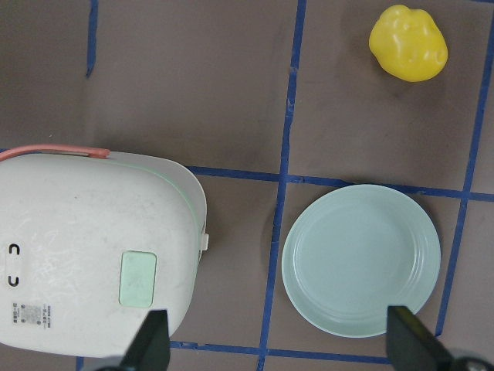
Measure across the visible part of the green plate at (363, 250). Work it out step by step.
True size ≈ 20.3 cm
Opposite edges: (292, 303), (428, 217)
Apparent size = √((428 − 292)² + (303 − 217)²) = 161 px
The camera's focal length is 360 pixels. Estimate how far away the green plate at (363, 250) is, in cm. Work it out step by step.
Depth = focal length × true size ÷ apparent size = 360 × 20.3 ÷ 161 = 45.4 cm
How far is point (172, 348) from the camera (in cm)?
48.3
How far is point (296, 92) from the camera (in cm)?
43.9
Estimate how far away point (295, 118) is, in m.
0.44
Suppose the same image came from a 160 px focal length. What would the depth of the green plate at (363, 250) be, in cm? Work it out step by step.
Depth = focal length × true size ÷ apparent size = 160 × 20.3 ÷ 161 = 20.2 cm
